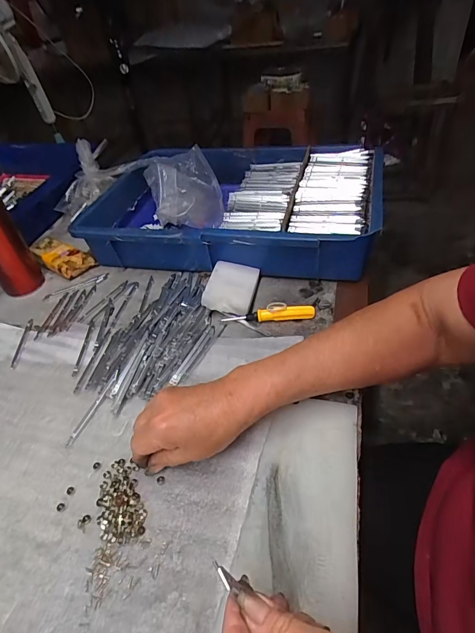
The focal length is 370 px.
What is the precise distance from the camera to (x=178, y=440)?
0.294 meters

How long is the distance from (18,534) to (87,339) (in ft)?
0.715

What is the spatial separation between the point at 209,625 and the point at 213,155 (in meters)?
0.643

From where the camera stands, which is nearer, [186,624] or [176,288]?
[186,624]

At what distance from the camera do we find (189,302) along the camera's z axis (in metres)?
0.486

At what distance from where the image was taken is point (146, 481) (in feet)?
1.098

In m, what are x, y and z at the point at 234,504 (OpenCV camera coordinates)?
(-0.003, 0.154, 0.305)

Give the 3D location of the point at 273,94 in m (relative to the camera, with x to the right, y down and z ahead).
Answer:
(0.141, -0.874, 1.472)

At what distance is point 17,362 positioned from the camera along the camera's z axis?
452 mm

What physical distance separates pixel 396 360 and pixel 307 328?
138mm

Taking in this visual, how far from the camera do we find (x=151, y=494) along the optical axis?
12.85 inches

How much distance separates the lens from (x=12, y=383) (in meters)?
0.431

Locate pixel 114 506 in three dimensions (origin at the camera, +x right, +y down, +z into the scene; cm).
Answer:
(-10.5, 16.2, 31.9)

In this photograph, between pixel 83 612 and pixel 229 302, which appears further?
pixel 229 302

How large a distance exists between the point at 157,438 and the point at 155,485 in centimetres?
6.7

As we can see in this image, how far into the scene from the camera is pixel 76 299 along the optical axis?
0.531 metres

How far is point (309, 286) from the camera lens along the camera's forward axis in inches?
19.50

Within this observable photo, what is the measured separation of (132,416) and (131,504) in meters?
0.088

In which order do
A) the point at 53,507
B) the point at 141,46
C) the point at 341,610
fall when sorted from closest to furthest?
the point at 341,610 → the point at 53,507 → the point at 141,46

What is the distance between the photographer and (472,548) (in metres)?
0.294

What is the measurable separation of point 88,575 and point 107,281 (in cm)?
37.6

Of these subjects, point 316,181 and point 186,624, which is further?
point 316,181

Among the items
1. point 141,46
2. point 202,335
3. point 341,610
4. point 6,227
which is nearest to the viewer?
point 341,610
